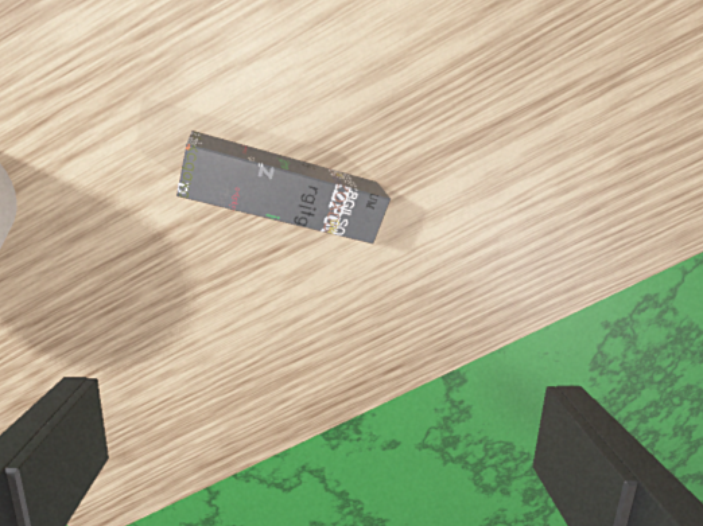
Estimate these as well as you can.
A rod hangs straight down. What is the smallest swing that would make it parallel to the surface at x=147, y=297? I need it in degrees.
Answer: 90
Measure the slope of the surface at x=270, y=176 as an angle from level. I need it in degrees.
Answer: 1
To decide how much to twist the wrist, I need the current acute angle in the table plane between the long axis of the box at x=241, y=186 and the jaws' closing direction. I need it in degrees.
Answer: 17
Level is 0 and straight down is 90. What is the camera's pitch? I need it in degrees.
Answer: 62
